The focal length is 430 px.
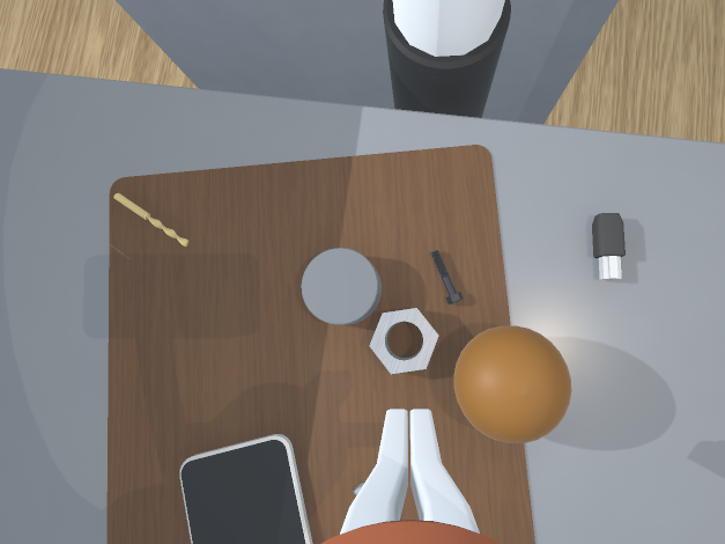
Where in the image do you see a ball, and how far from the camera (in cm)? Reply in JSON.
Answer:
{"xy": [512, 384], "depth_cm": 21.5}

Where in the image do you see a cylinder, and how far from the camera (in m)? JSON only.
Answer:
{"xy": [341, 286], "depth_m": 0.276}

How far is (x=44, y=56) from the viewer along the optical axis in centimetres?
148.4

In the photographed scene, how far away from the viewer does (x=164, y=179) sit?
329 millimetres

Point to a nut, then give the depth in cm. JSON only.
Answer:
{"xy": [390, 359], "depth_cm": 27.0}

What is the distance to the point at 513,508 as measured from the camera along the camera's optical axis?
0.879ft

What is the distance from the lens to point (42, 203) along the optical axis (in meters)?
0.341

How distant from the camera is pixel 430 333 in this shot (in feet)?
0.882

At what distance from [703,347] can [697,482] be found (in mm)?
85

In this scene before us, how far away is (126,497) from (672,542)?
0.353 m

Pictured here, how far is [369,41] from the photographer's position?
2.590 feet

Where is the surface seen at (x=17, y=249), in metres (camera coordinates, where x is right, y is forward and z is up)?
(-0.245, 0.339, 0.016)

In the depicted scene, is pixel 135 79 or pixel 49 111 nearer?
pixel 49 111

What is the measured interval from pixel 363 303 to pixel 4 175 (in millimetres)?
289

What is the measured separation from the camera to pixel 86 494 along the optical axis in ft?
1.015

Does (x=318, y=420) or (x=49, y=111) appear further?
(x=49, y=111)

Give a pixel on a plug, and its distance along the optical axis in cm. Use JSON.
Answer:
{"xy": [608, 244], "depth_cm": 26.6}

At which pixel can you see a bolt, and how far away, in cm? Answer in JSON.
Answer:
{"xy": [446, 279], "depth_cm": 28.4}

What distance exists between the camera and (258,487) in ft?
0.933

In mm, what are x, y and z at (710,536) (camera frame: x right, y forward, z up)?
(219, 250, -166)

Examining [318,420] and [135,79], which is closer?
[318,420]

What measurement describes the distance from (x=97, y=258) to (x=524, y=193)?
1.006 ft
